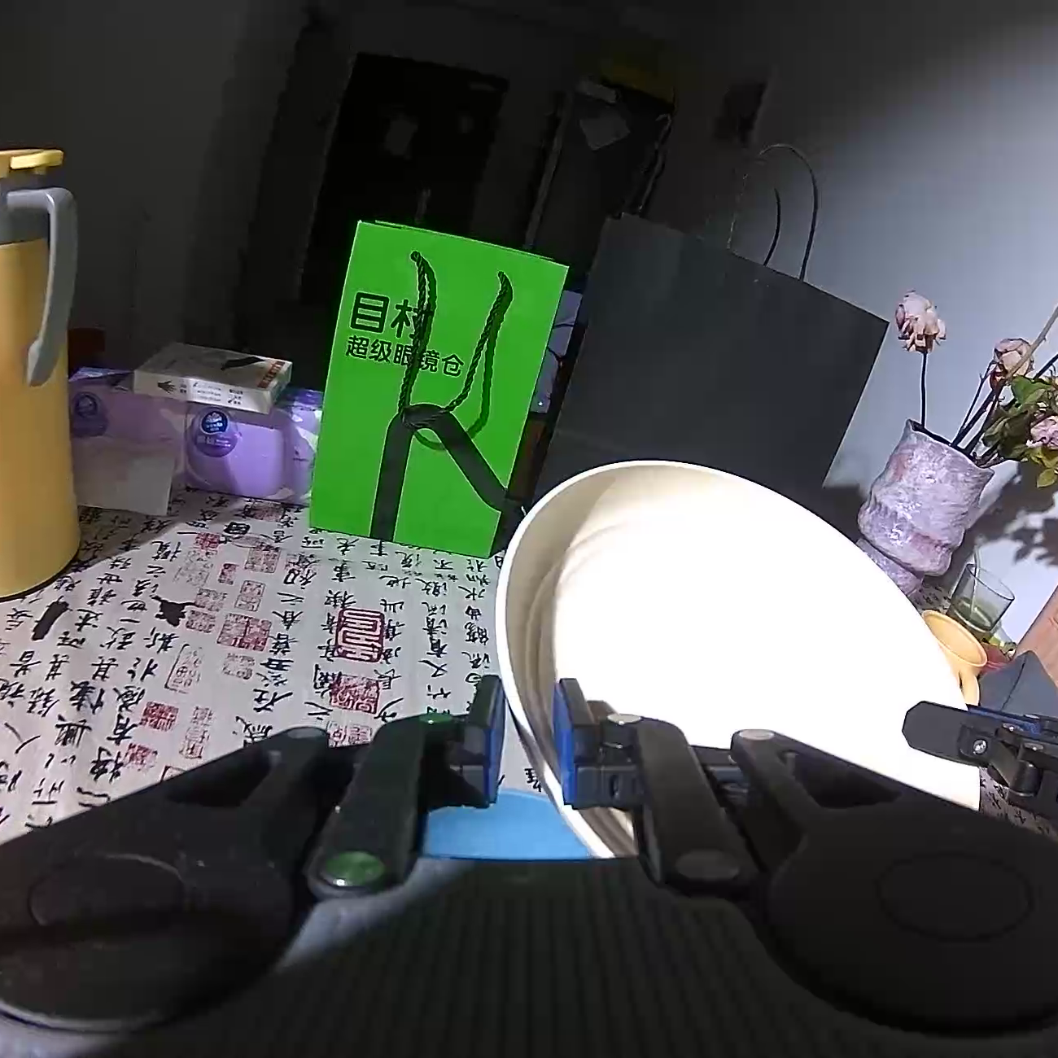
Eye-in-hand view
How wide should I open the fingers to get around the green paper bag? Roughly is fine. 0.17 metres.
